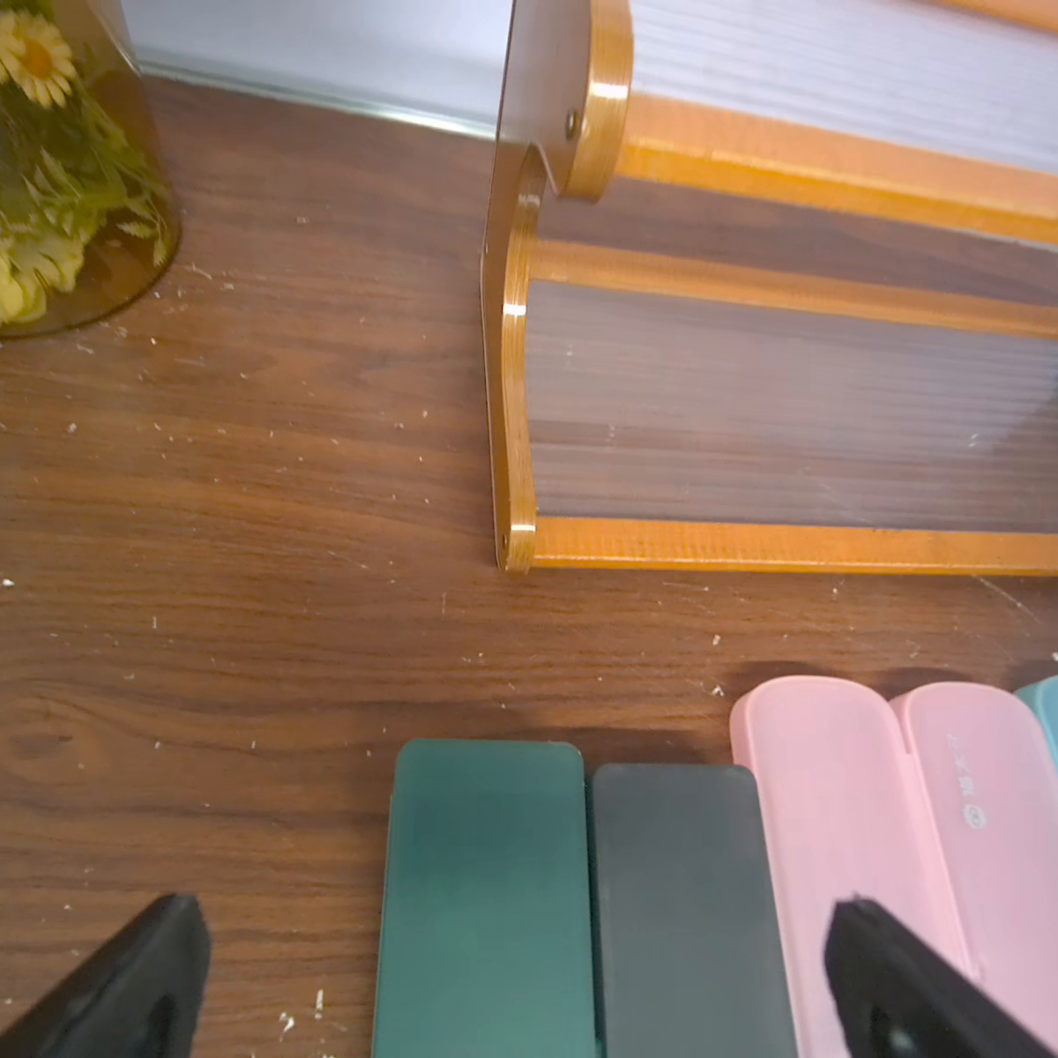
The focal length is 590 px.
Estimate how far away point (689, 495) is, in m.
0.307
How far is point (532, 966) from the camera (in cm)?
19.9
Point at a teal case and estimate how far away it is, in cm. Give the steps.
Pixel: (483, 986)
Opposite edges: (383, 899), (590, 899)
Apparent size = 590 - 383 = 207 px
Real size ≈ 7.1 cm
Depth = focal length × real size / apparent size = 590 × 7.1 / 207 = 20.2 cm
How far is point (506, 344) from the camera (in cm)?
27.2
